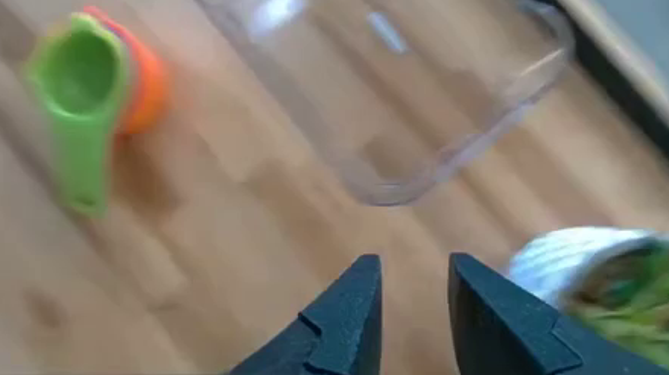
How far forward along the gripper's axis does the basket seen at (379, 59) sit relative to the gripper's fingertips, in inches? 13.0in ahead.
